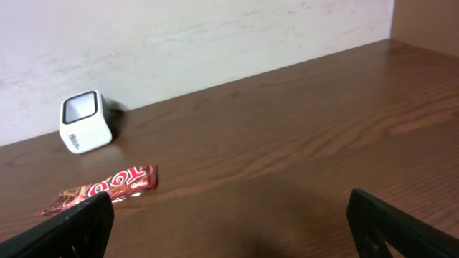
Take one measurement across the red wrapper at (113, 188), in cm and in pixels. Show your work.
Real size ≈ 18.9 cm
Edges: (40, 213), (157, 174)
Size in pixels = √((157 − 40)² + (213 − 174)²) = 123 px
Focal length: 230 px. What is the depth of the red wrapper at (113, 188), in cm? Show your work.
Depth = focal length × real size / size in pixels = 230 × 18.9 / 123 = 35.3 cm
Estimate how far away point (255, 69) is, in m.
0.603
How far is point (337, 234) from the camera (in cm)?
22.9
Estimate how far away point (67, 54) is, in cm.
51.1
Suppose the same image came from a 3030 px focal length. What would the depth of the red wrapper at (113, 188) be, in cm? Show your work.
Depth = focal length × real size / size in pixels = 3030 × 18.9 / 123 = 465.6 cm
